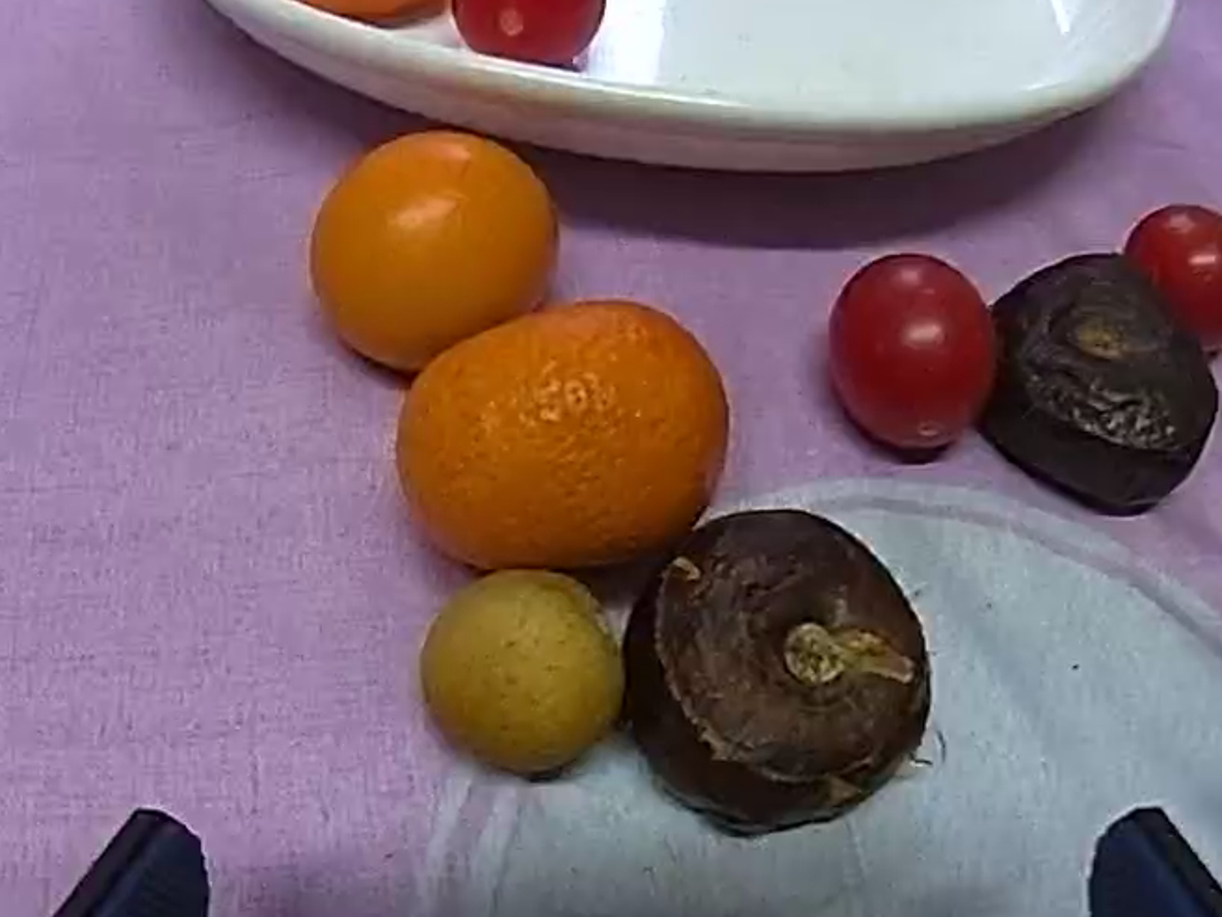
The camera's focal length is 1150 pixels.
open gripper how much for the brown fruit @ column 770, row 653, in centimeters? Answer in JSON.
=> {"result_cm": 4.0}
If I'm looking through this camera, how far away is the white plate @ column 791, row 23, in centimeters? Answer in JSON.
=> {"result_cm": 24.7}
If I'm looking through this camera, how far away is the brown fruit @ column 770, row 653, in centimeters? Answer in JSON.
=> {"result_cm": 14.2}
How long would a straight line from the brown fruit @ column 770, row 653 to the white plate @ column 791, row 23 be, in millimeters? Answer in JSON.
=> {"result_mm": 170}
